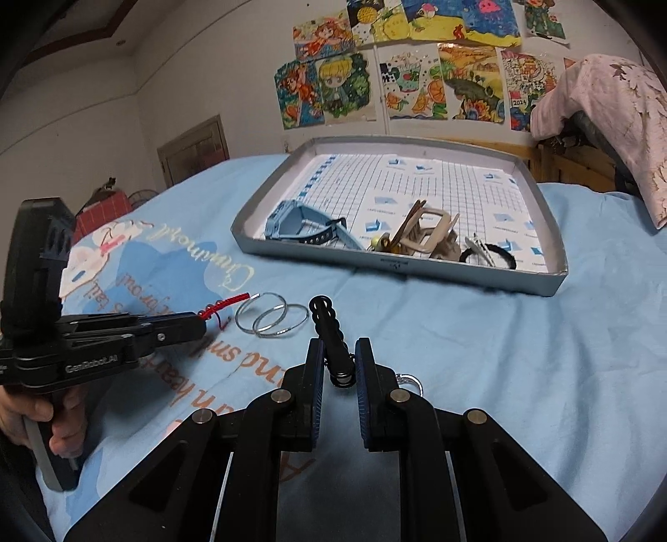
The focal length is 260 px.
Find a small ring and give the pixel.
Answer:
(411, 382)

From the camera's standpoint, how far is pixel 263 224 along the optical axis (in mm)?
309

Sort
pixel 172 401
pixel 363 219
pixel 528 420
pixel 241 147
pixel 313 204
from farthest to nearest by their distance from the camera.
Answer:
pixel 241 147 > pixel 313 204 > pixel 363 219 > pixel 172 401 > pixel 528 420

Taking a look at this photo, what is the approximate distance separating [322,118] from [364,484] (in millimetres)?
1328

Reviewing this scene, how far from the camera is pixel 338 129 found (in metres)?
1.078

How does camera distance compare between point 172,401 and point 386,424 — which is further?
point 172,401

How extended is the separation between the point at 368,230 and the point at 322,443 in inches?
8.24

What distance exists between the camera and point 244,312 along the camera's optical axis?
0.210 m

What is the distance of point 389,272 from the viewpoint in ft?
0.754

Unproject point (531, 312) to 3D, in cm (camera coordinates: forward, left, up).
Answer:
(16.2, -15.8, -2.4)

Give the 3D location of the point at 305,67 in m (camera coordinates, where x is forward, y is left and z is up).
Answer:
(0.925, 0.146, 1.045)

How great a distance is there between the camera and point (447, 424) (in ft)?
0.216

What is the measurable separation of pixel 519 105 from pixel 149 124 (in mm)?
2694

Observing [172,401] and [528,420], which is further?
[172,401]

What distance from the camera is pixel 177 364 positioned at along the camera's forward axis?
165mm

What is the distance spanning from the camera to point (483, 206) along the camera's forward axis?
0.266m

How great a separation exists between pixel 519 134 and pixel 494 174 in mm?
820

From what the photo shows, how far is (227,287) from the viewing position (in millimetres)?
240
